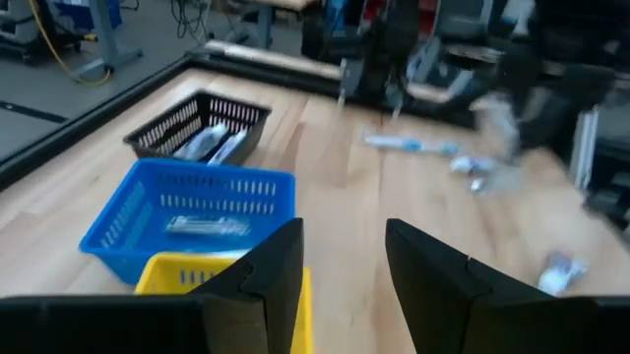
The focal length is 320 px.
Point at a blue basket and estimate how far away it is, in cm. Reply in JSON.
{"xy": [169, 188], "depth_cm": 32.0}
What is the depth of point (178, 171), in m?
0.311
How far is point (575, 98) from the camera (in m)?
0.231
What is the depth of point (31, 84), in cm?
202.7
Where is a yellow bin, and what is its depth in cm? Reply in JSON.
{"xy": [160, 279], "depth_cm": 22.6}
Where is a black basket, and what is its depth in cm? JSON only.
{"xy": [207, 109], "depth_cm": 45.1}
